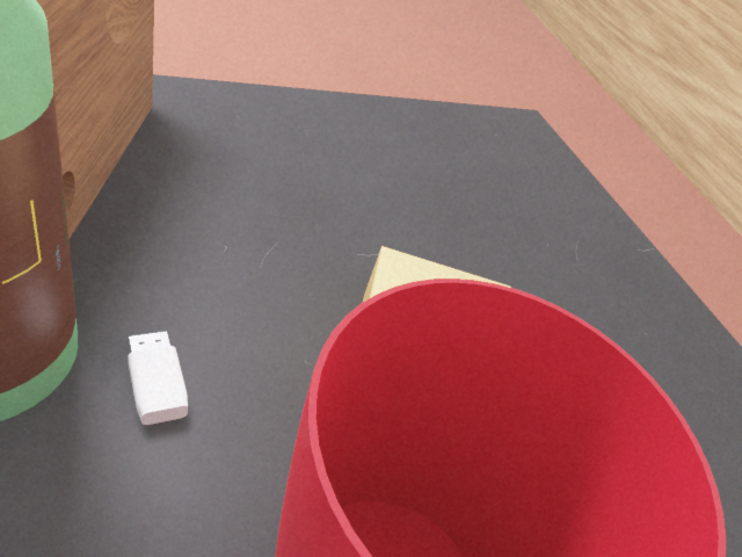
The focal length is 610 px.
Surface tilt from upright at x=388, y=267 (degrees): 90°
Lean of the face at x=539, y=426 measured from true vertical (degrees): 4°
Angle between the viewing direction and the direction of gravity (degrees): 48°
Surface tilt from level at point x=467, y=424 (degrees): 85°
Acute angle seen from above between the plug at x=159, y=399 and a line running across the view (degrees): 66°
